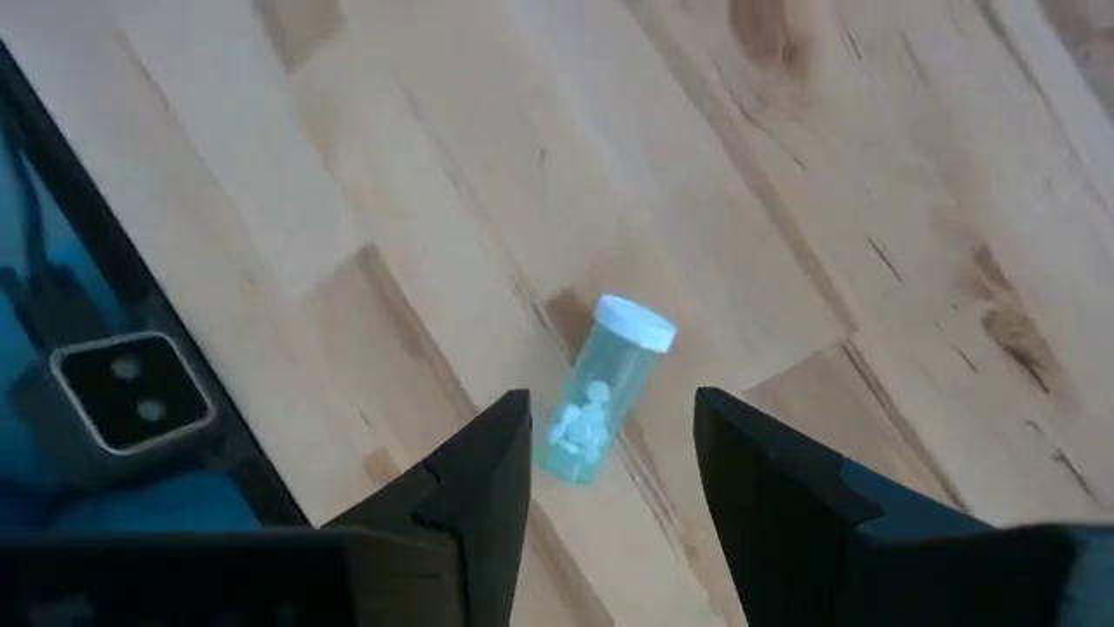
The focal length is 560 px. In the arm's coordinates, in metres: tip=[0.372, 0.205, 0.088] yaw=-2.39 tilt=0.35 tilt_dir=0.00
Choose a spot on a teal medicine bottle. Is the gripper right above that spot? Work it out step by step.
Teal medicine bottle: pixel (597, 387)
Spot straight below the gripper: (662, 344)
Offset right in the picture: about -0.023 m
Offset up in the picture: about -0.017 m
Picture right, in the arm's axes = (cos(yaw), sin(yaw)) = (cos(-2.39), sin(-2.39)) = (-0.731, -0.683)
Picture up, in the arm's axes = (-sin(yaw), cos(yaw)) = (0.683, -0.731)
Move = offset right * picture right + offset up * picture up = -0.023 * (-0.731, -0.683) + (-0.017) * (0.683, -0.731) = (0.005, 0.028) m
Target = tip + move = (0.372, 0.205) + (0.005, 0.028) = (0.377, 0.233) m
Distance to move = sqrt(0.005^2 + 0.028^2) = 0.028 m
Lined up (within 0.02 m)? 0.028 >= 0.02, so no
